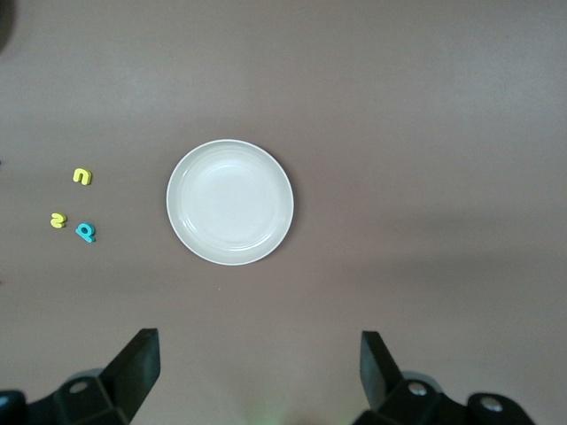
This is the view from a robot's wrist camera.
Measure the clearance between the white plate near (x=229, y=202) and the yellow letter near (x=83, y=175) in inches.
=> 5
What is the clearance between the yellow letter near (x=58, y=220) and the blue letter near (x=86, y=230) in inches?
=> 1
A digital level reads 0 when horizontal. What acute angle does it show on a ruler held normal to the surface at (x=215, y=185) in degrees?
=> 89
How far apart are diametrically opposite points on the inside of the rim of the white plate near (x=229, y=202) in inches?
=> 7
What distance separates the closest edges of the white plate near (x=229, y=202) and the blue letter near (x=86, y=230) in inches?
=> 6
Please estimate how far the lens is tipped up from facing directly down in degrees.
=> 12
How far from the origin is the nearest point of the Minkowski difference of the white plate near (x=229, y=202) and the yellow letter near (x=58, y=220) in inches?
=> 7
